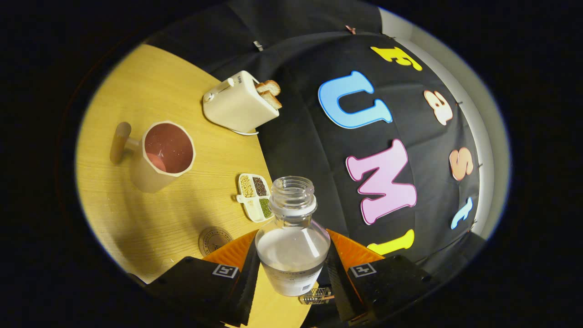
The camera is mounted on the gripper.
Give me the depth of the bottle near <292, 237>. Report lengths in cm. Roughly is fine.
10
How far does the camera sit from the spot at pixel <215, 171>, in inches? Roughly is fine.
13
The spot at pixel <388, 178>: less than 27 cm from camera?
no
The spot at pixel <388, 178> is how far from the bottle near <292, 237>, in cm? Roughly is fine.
62
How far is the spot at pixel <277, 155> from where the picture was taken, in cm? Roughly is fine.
63
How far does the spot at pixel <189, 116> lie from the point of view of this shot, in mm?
282
